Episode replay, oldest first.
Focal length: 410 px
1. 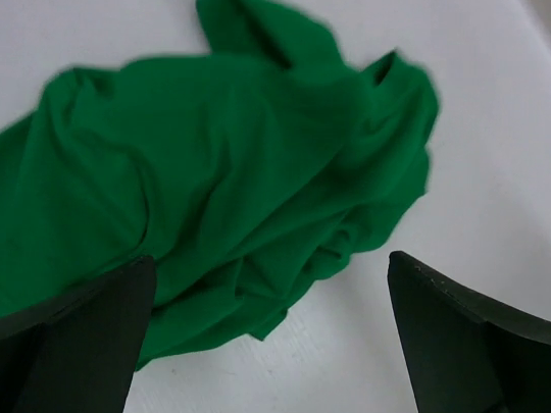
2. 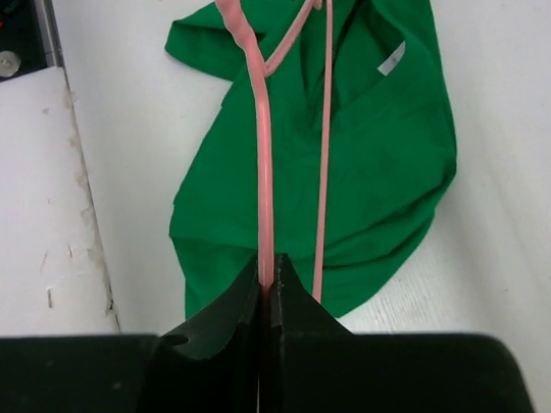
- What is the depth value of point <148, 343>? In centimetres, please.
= 3.4
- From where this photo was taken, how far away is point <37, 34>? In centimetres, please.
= 43.7
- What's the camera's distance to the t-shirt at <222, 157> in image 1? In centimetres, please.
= 27.4
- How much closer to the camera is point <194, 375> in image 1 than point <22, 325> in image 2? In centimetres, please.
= 7.4
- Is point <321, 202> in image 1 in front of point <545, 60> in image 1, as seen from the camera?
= Yes.
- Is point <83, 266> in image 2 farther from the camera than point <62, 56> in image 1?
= Yes.
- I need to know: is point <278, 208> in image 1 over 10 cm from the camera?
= Yes.
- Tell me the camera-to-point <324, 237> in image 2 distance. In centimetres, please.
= 34.0
